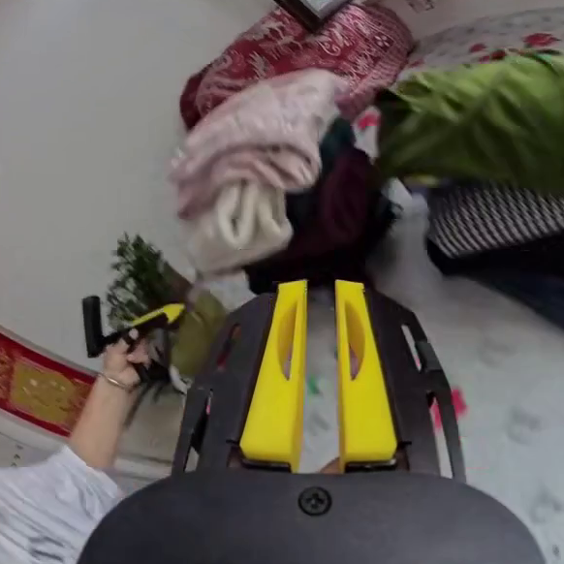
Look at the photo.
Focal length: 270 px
Measured from the camera, the point at (x=391, y=135) is 30 cm away.
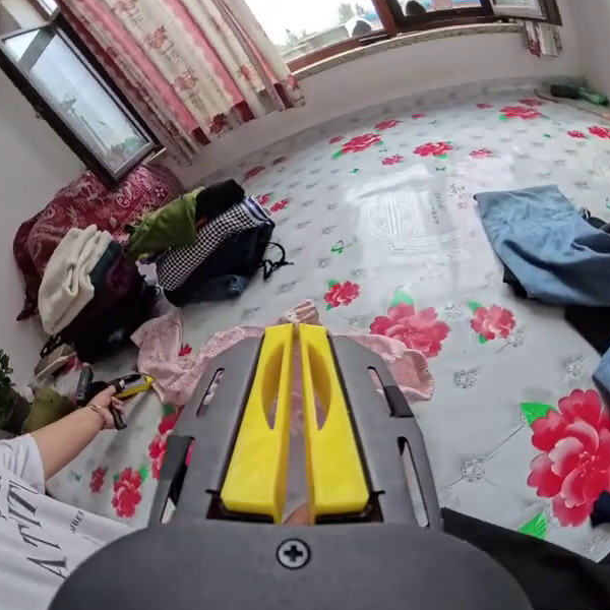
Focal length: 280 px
Measured from the camera, the point at (x=460, y=313) is 57 cm away.
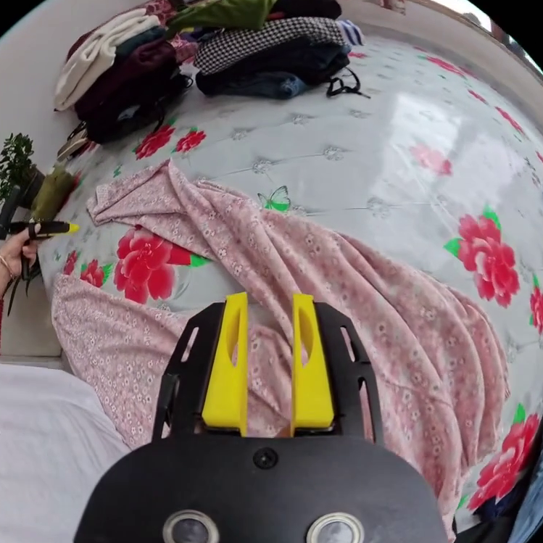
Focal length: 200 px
Measured from the camera, the point at (x=257, y=211) is 33 cm away.
